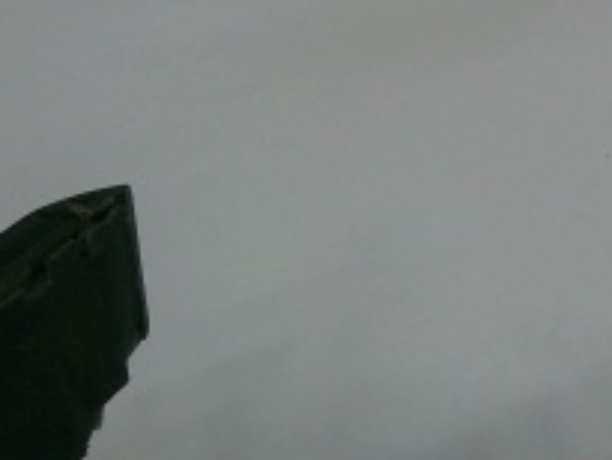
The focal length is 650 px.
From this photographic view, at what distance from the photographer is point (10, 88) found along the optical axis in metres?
0.286

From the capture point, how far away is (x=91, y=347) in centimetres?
8.1

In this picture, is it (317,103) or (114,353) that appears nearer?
(114,353)

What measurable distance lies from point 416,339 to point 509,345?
26mm

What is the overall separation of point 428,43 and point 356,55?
0.035 m

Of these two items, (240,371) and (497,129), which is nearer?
(240,371)

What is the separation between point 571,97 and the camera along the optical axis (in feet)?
0.853

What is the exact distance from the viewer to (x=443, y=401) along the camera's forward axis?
0.168 meters

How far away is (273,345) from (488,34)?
196 millimetres

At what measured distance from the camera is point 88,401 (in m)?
0.081

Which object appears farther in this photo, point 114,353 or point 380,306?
point 380,306

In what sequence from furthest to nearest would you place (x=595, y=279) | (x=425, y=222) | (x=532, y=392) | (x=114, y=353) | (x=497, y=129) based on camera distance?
(x=497, y=129) → (x=425, y=222) → (x=595, y=279) → (x=532, y=392) → (x=114, y=353)

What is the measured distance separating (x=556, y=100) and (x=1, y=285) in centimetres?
24.1

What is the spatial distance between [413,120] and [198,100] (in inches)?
3.49

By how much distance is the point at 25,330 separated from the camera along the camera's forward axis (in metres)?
0.070

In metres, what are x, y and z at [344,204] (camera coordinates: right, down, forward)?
(0.014, -0.009, 0.223)

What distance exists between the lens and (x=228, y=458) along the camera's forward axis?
164 mm

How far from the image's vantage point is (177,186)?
0.235 metres

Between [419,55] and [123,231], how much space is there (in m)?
0.232

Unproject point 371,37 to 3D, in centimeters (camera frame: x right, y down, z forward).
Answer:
(3.2, -9.2, 30.4)

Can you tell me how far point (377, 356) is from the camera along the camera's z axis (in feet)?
0.590

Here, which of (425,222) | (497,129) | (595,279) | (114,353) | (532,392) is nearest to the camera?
(114,353)

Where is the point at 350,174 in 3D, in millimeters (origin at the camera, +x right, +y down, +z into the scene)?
(17, -20, 234)
